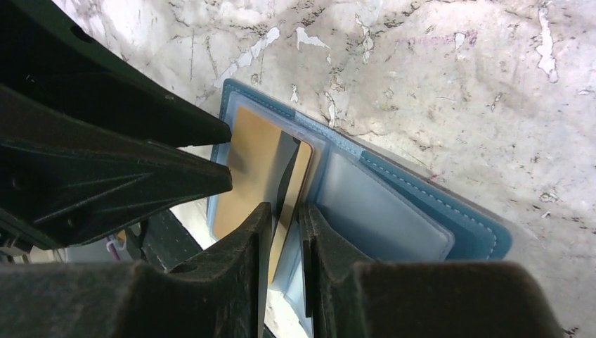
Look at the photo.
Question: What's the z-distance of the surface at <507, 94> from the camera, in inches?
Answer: approximately 3.6 in

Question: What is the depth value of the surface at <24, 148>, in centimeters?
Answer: approximately 9.5 cm

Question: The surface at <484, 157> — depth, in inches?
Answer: approximately 3.9 in

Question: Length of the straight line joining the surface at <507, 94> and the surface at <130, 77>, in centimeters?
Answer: approximately 14.9 cm

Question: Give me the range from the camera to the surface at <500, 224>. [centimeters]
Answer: approximately 9.9 cm

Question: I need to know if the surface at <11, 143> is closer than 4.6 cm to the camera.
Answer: no

